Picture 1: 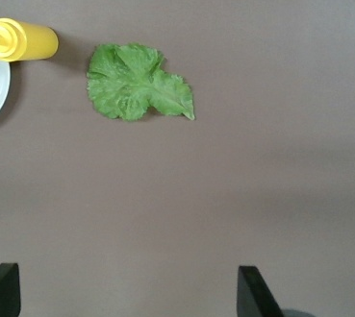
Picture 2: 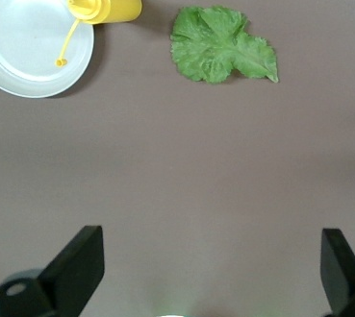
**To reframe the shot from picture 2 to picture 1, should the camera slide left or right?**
right

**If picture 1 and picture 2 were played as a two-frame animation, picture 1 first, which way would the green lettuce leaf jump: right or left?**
right

